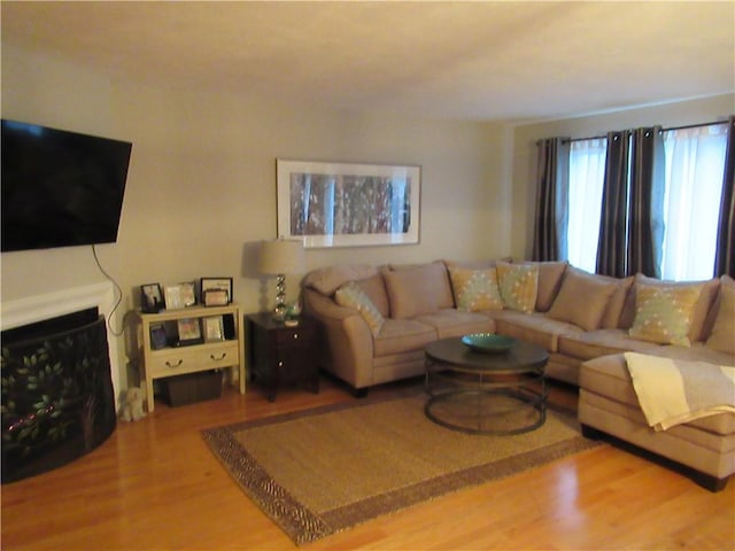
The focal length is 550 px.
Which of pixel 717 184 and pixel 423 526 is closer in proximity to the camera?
pixel 423 526

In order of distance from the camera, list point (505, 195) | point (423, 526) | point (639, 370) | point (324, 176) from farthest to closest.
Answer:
point (505, 195), point (324, 176), point (639, 370), point (423, 526)

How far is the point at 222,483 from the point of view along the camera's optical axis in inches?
114

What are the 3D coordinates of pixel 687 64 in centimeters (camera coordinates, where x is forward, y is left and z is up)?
(336, -194, 128)

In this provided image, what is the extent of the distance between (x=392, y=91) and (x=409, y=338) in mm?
1875

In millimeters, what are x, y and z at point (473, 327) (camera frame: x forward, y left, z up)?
(4668, -896, -441)

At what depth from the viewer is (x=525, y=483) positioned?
2912 millimetres

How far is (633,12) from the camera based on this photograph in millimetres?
2471

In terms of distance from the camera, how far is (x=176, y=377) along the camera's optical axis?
4039mm

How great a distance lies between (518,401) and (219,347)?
2248 mm

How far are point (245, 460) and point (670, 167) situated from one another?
3.92 metres

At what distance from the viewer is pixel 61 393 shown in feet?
10.1

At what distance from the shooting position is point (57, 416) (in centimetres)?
305

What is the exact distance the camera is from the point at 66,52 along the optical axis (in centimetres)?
312

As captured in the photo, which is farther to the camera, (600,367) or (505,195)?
(505,195)

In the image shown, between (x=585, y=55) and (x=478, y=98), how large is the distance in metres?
1.30

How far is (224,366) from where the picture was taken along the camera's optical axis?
4172mm

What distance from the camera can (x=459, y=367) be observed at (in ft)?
11.3

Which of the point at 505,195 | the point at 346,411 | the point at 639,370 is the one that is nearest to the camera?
the point at 639,370

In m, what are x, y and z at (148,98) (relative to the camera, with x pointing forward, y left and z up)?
(3.98, 1.57, 1.28)

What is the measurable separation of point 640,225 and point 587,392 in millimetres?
1858

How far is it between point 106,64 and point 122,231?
3.71 feet

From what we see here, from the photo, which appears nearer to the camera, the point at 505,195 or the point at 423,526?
the point at 423,526
